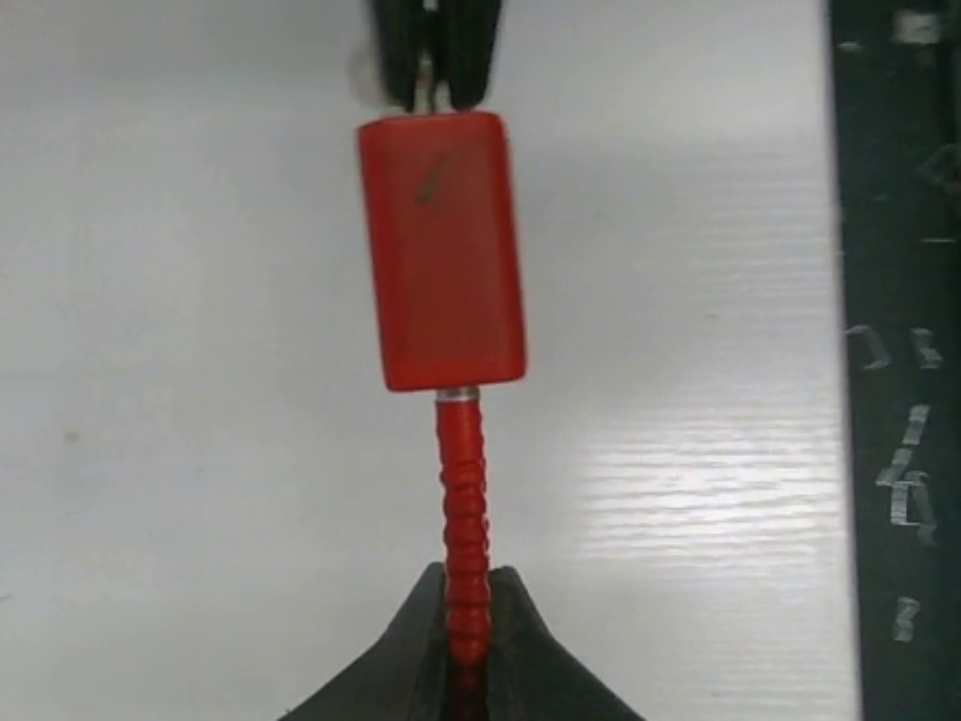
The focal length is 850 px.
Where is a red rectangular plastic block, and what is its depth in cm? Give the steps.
Pixel: (436, 181)
Edge pixels: (429, 116), (459, 386)
Span in pixels = √((459 − 429)² + (386 − 116)²) = 272 px
Physical span ≈ 3.0 cm
Depth = focal length × physical span / span in pixels = 850 × 3.0 / 272 = 9.4 cm
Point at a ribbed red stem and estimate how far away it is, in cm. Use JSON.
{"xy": [456, 419], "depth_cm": 9.8}
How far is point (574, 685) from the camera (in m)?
0.09
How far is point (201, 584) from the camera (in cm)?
26.0
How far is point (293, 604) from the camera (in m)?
0.26
